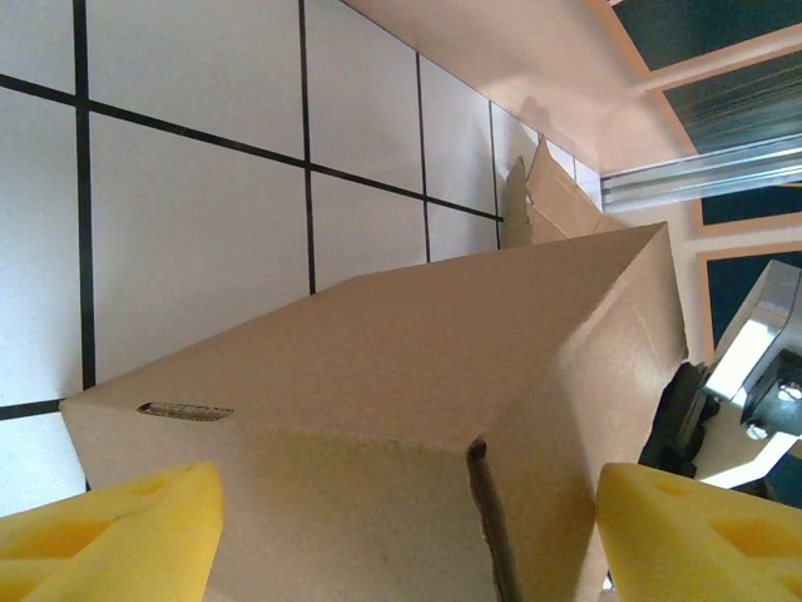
Q1. wrist view, how much up or down to line the jaws with the cardboard @ (424, 420)? A rough figure will do.
A1. 0.02 m up

Q2. What's the depth to the cardboard @ (424, 420)?
Options: 0.04 m | 0.08 m
A2. 0.08 m

